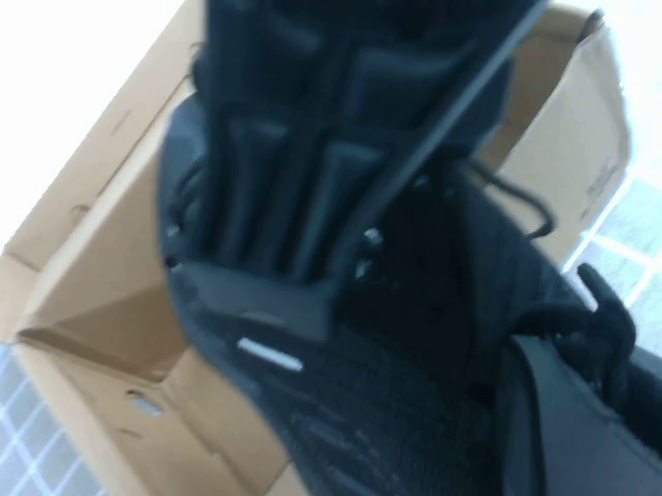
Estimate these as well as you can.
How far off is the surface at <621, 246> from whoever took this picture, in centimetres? 36.3
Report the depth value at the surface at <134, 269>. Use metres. 0.432
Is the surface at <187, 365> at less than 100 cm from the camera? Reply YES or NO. YES
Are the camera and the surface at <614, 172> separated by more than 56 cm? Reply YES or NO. NO
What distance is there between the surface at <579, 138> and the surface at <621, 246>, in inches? 3.3
